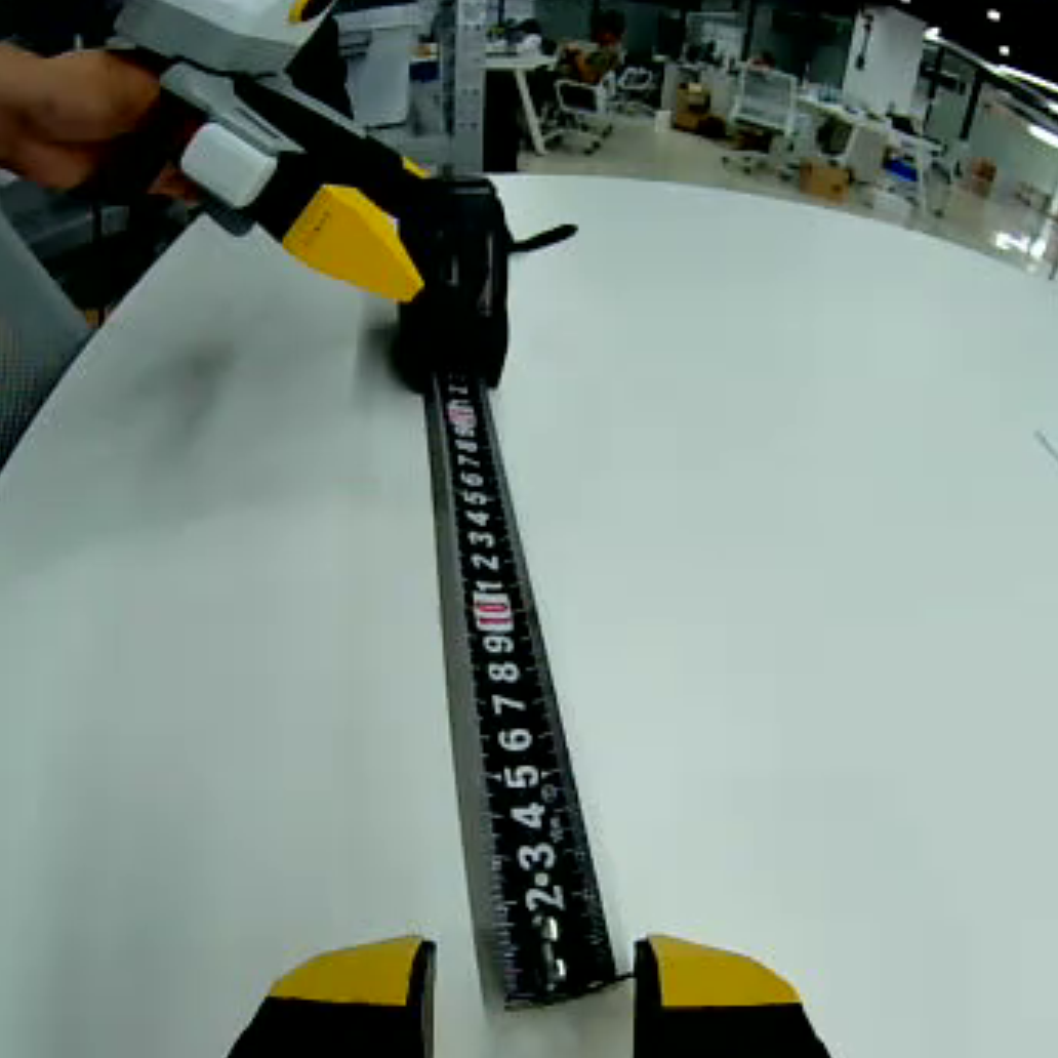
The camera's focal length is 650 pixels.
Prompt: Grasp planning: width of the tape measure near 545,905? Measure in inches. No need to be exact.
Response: About 1 inch, judging by the image.

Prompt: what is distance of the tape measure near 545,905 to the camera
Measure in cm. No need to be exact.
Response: Close to 13 centimeters.

